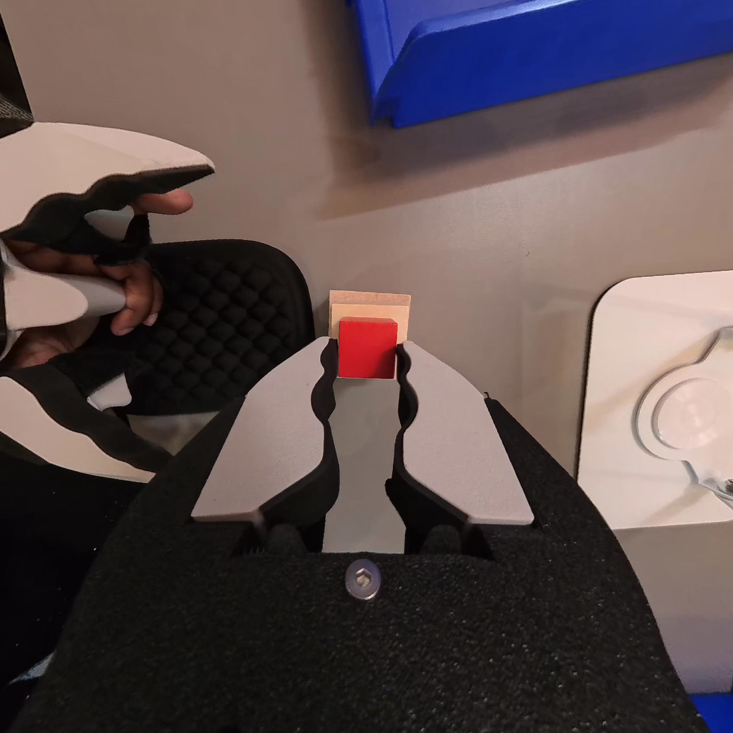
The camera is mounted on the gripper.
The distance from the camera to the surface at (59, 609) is 285 millimeters.
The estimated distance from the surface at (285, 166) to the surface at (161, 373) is 177 millimeters.
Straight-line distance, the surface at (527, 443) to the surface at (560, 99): 258 millimeters.
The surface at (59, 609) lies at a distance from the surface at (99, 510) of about 107 millimeters.
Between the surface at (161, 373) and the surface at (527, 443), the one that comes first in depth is the surface at (527, 443).
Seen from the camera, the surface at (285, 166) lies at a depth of 218 millimeters.
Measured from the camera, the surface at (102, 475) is 133 millimeters away.
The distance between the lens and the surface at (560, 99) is 210 millimeters.
